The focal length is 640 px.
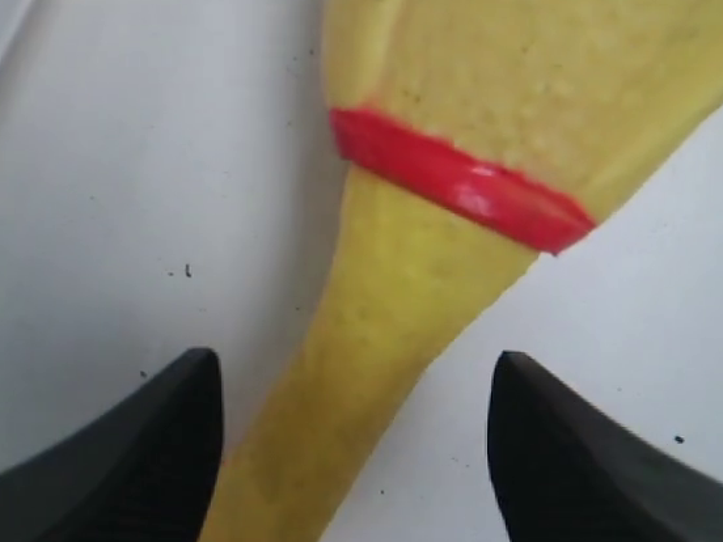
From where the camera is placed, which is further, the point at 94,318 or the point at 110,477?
the point at 94,318

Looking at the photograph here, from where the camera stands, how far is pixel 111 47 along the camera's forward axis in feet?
0.52

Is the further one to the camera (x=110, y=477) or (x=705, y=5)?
(x=705, y=5)

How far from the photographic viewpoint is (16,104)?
16.0 centimetres

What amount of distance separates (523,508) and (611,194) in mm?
55

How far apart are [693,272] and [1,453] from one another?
18.8cm

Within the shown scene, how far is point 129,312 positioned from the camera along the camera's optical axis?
0.554 ft

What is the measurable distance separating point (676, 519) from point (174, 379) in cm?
7.0

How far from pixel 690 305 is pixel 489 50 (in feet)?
0.34

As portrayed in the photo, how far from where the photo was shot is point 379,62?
0.11m

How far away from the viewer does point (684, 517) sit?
0.07m

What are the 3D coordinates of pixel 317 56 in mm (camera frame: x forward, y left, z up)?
(159, 11, 53)

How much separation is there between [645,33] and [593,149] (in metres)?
0.02

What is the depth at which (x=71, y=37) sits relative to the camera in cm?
15.8

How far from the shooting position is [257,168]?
163mm

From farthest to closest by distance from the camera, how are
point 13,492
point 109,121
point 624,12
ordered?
point 109,121
point 624,12
point 13,492

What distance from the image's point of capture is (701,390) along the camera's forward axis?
0.17 meters

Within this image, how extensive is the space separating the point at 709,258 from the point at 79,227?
161 mm

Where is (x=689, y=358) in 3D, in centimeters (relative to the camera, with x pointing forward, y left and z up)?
(17.2, -8.5, -2.2)

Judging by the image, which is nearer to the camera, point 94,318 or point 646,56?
point 646,56

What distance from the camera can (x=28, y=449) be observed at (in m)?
0.17

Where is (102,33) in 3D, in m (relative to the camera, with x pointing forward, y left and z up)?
(0.158, 0.064, 0.059)

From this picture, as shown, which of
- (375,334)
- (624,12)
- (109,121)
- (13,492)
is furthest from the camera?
(109,121)
